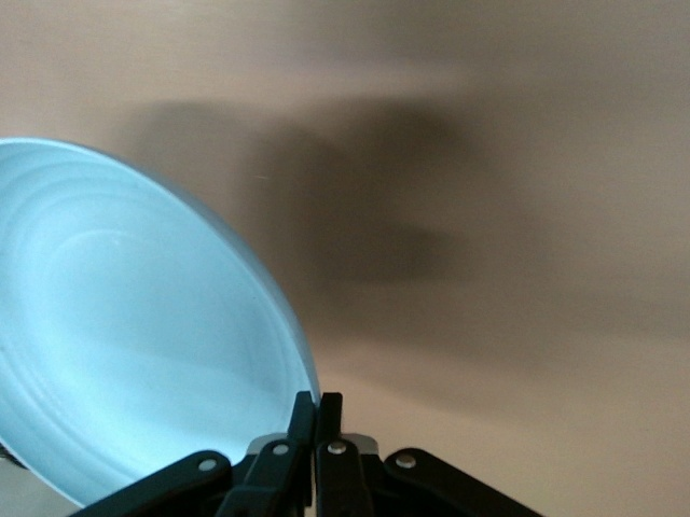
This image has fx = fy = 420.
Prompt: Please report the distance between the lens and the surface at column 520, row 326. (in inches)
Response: 8.8 in

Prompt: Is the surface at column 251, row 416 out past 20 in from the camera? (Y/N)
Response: N

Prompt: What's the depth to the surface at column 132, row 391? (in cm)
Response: 21.3 cm

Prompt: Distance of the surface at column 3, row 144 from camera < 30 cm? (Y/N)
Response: Y

